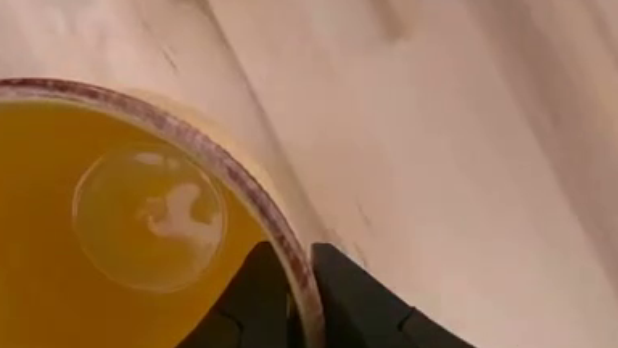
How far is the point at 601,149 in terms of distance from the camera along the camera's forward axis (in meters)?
0.266

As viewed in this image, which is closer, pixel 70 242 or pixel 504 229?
pixel 70 242

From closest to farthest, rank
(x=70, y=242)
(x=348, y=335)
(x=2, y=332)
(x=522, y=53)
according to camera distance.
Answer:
(x=348, y=335) < (x=2, y=332) < (x=70, y=242) < (x=522, y=53)

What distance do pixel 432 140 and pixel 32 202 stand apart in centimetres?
19.3

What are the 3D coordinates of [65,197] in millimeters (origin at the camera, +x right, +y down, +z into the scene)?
(-64, 6, 133)

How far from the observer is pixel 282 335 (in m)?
0.068

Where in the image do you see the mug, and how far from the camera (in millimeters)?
(21, 282), 122 millimeters

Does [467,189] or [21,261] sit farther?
[467,189]

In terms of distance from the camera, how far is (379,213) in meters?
0.267

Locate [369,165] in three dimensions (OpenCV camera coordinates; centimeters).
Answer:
(2.9, -0.4, 26.6)

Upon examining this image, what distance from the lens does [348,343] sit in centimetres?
7.7

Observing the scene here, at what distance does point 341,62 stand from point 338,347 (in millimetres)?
202

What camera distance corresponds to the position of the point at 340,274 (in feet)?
0.299

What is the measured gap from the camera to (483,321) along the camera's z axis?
0.877 ft

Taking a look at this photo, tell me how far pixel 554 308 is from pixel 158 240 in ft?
0.679

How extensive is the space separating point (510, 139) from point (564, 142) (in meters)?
0.025

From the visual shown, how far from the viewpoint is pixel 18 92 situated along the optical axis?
7.4 centimetres

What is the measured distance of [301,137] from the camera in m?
0.266
